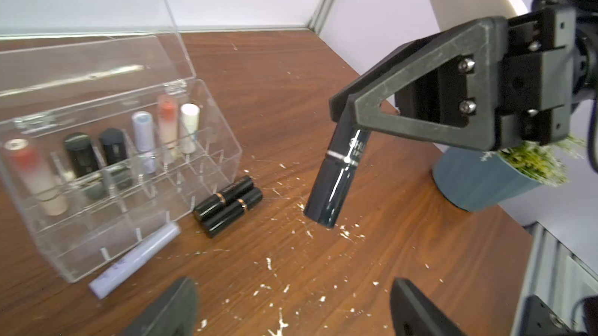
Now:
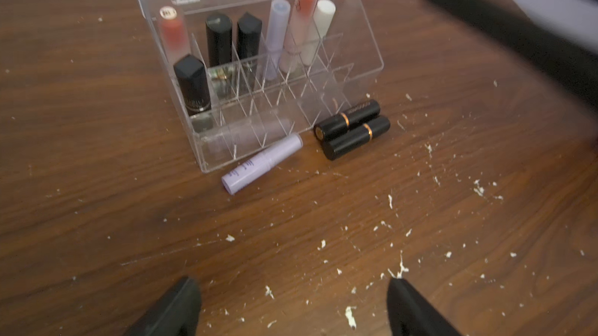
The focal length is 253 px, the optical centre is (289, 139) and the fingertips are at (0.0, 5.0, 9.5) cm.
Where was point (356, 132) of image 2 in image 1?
[231, 208]
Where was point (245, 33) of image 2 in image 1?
[108, 145]
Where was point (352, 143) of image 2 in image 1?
[228, 218]
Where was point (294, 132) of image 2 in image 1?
[171, 220]
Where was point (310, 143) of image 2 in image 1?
[189, 226]
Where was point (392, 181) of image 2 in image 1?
[270, 244]
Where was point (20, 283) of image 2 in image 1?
out of view
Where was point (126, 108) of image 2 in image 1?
out of view
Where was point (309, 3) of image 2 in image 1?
[171, 111]
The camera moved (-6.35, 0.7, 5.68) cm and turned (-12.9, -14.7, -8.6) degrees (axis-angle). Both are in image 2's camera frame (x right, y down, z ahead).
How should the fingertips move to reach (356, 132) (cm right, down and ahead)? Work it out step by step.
In image 1: (231, 208)
Lens distortion: small
Without the rotation = (231, 208) rotated by (12.9, 14.7, 8.6) degrees = (293, 144)
Parallax in x = 293 - 356 = -63 px
Pixels from centre = 293 - 289 = 4 px
Depth = (focal length · move right - pixels from centre · move ahead) / parallax = (253 · (-6.35) - 4 · 5.68) / (-63) = (-1606.55 - 22.72) / (-63) = -1629.27 / (-63) = 25.9 cm
Right of the camera = (x - centre x) · depth / focal length = (356 - 289) · 25.9 / 253 = 6.9 cm
Down from the camera = (y - centre y) · depth / focal length = (132 - 139) · 25.9 / 253 = -0.7 cm
From the fingertips = (right, down, depth) - fingertips = (6.9, -0.7, 25.9) - (0.0, 5.0, 9.5) = (6.9, -5.7, 16.4) cm
Would the fingertips close on that exact spot? no
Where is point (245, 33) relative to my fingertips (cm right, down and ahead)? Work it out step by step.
In image 1: (108, 145)
Lens distortion: small
Without the rotation = (108, 145) rotated by (12.9, 14.7, 8.6) degrees = (194, 70)
Parallax in x = 194 - 245 = -51 px
Pixels from centre = 194 - 289 = -95 px
Depth = (focal length · move right - pixels from centre · move ahead) / parallax = (253 · (-6.35) - (-95) · 5.68) / (-51) = (-1606.55 - (-539.6)) / (-51) = -1066.95 / (-51) = 20.9 cm
Right of the camera ≈ -3.7 cm
Down from the camera ≈ -8.2 cm
From the fingertips = (right, down, depth) - fingertips = (-3.7, -8.2, 20.9) - (0.0, 5.0, 9.5) = (-3.7, -13.2, 11.4) cm
Would the fingertips close on that exact spot? no
